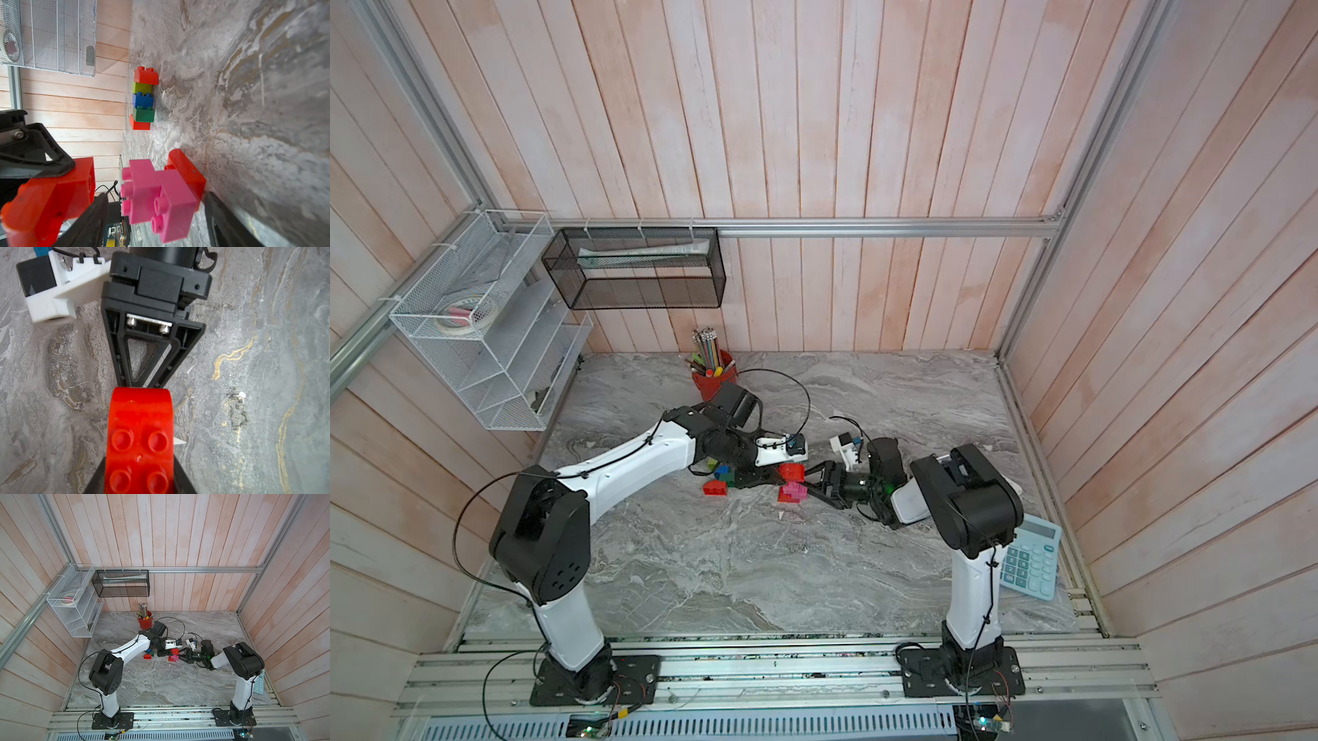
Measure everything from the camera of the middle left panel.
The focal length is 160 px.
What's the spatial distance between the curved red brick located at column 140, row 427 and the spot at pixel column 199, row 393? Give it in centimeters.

About 14.2 centimeters

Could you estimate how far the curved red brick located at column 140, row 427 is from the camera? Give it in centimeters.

About 7.1 centimeters

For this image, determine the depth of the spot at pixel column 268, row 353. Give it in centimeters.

About 21.6 centimeters

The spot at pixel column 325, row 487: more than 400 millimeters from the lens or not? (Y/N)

N

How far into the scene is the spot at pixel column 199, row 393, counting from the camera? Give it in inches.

About 8.0 inches

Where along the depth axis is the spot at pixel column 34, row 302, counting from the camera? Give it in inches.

About 4.3 inches

